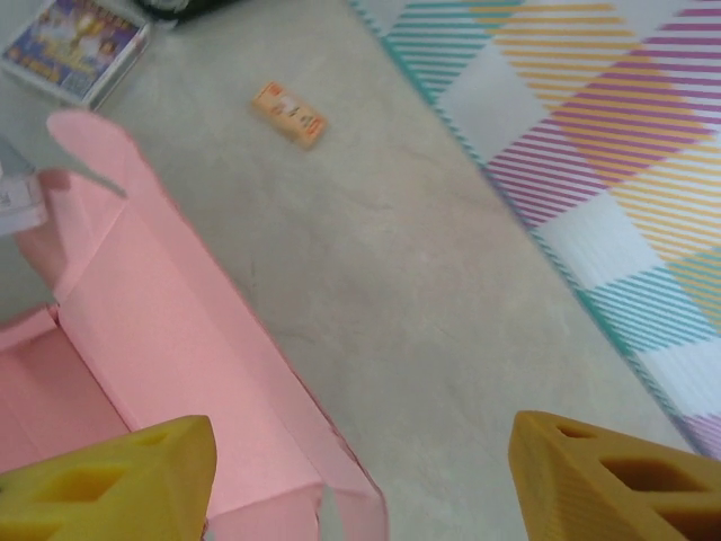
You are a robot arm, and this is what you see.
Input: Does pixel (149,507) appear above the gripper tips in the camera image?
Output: no
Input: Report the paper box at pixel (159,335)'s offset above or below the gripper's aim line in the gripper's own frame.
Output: 5 centimetres down
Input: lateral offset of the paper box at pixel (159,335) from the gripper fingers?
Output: 9 centimetres left
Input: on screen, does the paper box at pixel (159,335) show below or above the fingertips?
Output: above
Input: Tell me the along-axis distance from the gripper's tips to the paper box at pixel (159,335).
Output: 11 centimetres
